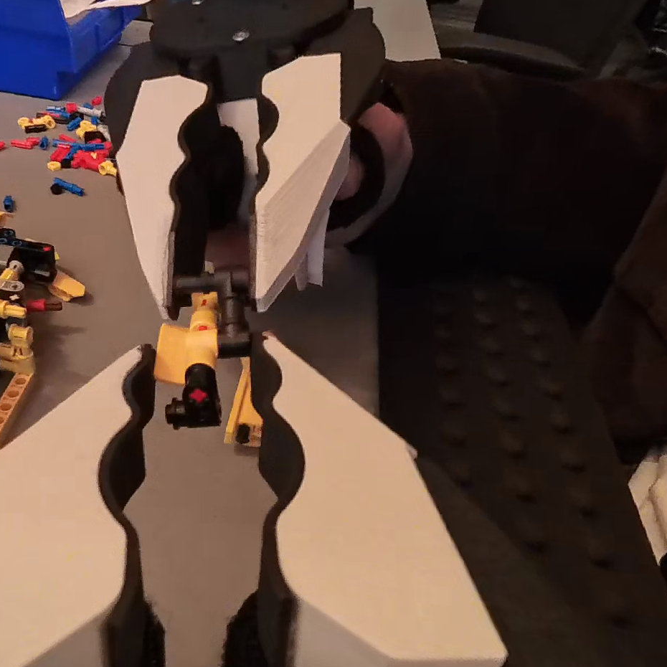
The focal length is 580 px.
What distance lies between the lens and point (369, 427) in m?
0.105

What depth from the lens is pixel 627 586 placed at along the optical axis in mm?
216

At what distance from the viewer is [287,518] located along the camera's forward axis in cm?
8.1

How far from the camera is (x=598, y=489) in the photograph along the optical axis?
0.817 feet

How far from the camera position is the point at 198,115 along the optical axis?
7.40 inches

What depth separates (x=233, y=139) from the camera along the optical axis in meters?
0.219

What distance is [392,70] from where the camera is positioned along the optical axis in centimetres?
31.5

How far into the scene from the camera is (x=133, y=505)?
20.9 cm

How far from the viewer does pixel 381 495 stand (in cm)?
8.9
